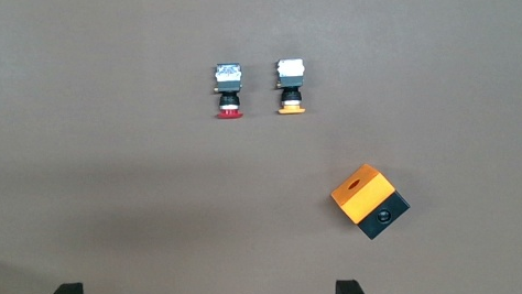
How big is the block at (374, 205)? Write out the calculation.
True size ≈ 8.8 cm
Endpoints: (349, 177), (390, 223)
Size in the image = √((390 - 349)² + (223 - 177)²) = 62 px
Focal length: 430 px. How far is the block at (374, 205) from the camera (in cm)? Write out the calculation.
Distance from the camera = focal length · true size / size in the image = 430 · 8.8 / 62 = 61.0 cm
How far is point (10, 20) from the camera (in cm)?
63.7
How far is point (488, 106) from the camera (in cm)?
63.3
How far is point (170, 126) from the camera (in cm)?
64.9
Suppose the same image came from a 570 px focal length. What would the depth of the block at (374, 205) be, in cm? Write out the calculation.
Distance from the camera = focal length · true size / size in the image = 570 · 8.8 / 62 = 80.9 cm
